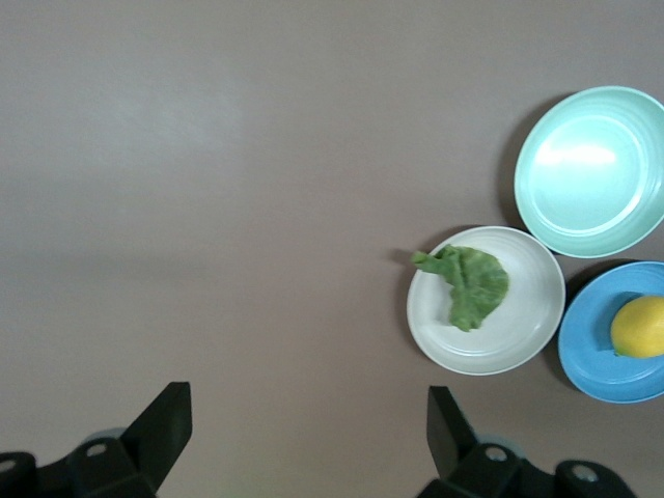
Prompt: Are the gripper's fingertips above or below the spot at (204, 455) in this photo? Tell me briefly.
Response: The gripper's fingertips appear above the spot at (204, 455) in the photo.

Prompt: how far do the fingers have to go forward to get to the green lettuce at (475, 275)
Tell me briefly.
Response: I'd say 344 mm.

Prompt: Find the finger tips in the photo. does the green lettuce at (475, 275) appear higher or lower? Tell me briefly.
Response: The green lettuce at (475, 275) is higher in the photo.

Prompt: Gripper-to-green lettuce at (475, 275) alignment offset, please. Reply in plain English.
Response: 187 mm to the right and 4 mm up in the end effector's frame.

